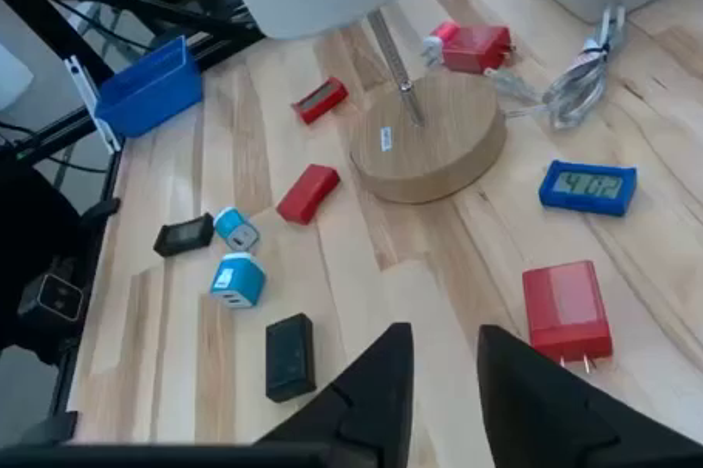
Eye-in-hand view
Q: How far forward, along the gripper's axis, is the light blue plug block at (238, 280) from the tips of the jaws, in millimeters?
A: Estimated 291 millimeters.
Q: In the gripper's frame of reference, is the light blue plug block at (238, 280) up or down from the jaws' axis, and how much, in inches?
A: Move the gripper 4.3 inches down.
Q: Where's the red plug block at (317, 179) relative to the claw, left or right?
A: Confirmed: left.
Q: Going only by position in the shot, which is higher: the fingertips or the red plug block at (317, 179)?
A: The red plug block at (317, 179) is higher in the shot.
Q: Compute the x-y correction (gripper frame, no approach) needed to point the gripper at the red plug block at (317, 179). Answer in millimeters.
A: It's 90 millimeters left and 44 millimeters down in the gripper's frame.
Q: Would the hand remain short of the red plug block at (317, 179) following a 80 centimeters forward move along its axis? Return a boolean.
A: false
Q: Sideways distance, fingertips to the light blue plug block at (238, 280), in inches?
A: About 5.7 inches left.
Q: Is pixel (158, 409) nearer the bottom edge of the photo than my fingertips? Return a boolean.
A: True.
